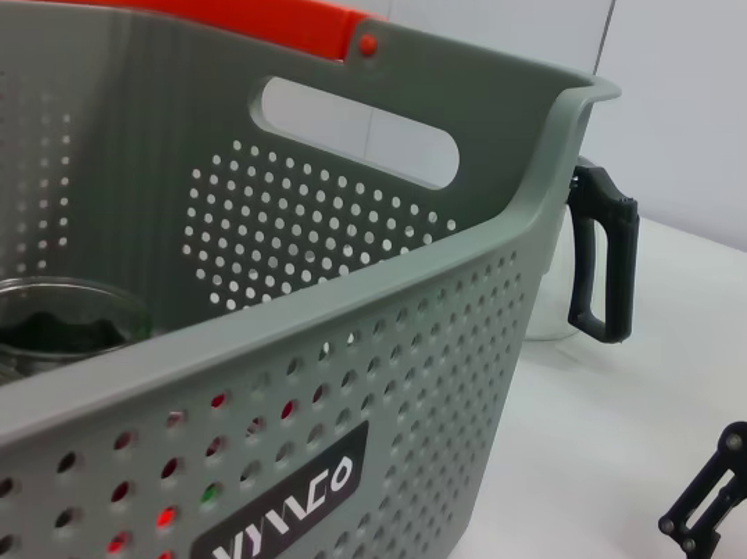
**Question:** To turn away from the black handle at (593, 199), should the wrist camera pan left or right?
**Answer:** left

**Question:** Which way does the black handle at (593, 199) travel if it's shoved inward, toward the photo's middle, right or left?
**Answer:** left

